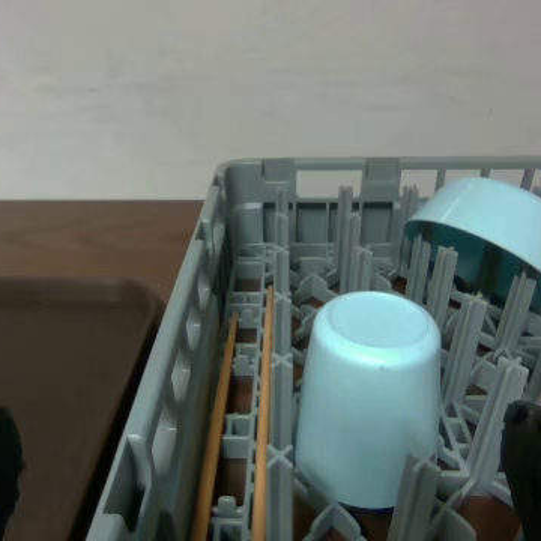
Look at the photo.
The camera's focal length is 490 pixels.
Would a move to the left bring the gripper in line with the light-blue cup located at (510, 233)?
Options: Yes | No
No
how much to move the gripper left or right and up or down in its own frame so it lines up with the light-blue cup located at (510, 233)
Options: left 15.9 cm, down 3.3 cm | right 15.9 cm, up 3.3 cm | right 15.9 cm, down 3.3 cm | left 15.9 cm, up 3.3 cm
right 15.9 cm, down 3.3 cm
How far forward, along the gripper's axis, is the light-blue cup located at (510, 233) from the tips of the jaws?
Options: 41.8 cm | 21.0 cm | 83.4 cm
21.0 cm
